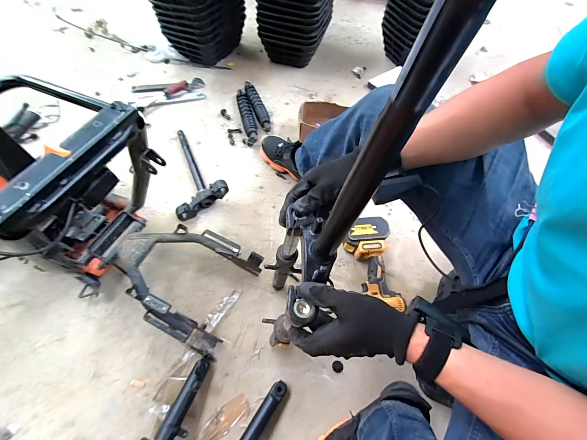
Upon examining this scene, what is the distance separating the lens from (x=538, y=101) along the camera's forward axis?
312 mm

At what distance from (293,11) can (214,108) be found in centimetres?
47.0

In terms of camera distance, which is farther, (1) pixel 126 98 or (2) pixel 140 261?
(1) pixel 126 98

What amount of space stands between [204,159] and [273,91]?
1.455ft

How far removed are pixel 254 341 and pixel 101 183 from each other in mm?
471

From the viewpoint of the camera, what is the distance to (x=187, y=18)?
1.035 meters

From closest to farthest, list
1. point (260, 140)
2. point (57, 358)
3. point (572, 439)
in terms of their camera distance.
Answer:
point (572, 439), point (57, 358), point (260, 140)

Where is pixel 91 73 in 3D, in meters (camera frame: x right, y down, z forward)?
(-0.871, -0.630, 1.166)

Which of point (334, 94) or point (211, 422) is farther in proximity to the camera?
point (334, 94)

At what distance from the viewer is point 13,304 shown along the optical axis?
0.681 meters

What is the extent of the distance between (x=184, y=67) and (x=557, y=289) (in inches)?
54.94

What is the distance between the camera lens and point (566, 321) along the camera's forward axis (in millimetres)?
235

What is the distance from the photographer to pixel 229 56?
1222 mm

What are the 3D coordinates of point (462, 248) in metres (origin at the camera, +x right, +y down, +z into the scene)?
(0.283, 0.048, 0.452)

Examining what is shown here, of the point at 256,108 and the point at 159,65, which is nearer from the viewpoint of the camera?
the point at 256,108

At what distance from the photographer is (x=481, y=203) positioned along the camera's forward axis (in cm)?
40.6

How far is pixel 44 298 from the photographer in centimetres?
68.5

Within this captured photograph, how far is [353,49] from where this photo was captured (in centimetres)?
134.6

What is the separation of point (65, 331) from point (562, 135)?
944 mm

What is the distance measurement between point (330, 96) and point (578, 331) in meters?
1.094

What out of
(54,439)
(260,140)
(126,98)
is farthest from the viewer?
(126,98)

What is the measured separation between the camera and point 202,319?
665mm

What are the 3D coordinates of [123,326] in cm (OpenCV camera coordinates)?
(-41.4, 25.9, 65.8)
